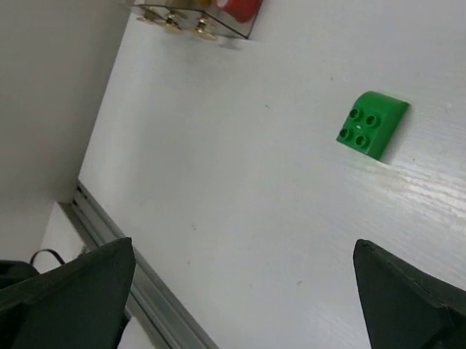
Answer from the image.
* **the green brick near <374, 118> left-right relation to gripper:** right
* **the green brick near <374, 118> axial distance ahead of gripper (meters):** 0.145
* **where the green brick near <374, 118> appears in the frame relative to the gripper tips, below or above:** above
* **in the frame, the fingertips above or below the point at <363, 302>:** above
